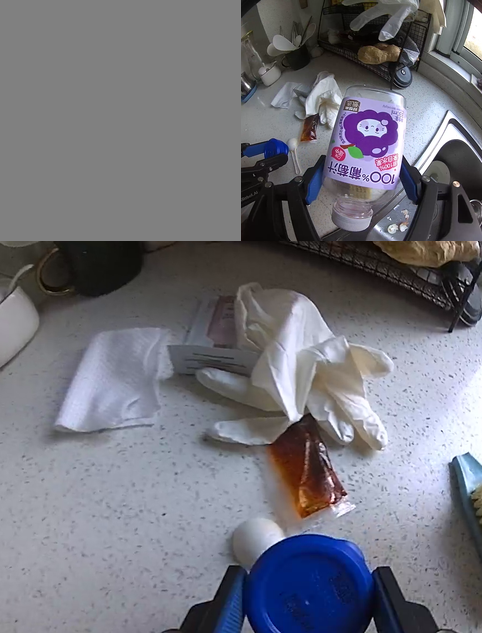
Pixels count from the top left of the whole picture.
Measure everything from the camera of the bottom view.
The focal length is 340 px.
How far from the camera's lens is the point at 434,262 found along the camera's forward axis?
0.211 m

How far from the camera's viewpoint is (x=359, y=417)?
210 millimetres

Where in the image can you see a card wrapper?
[212,343]

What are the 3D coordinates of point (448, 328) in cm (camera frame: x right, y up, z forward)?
(18.9, 11.0, 26.6)

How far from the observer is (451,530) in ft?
0.586

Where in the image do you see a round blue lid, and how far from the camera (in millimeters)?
(308, 596), 95 millimeters

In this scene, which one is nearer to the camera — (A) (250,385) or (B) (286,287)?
(A) (250,385)

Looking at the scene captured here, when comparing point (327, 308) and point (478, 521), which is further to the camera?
point (327, 308)

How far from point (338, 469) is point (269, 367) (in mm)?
78

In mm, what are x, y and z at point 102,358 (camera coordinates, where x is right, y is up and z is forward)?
(-114, 65, 254)

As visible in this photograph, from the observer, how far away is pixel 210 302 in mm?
297

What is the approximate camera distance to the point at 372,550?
0.587ft

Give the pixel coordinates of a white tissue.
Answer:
(112,383)

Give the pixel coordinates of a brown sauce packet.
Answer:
(310,474)

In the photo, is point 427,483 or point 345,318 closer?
point 427,483

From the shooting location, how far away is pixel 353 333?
268mm

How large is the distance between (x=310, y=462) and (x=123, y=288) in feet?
0.912

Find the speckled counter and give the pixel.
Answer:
(22,526)

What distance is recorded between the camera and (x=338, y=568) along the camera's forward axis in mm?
95

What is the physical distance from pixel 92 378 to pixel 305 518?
0.190m

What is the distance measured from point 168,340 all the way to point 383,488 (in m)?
0.204

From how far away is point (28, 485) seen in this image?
22.0 cm
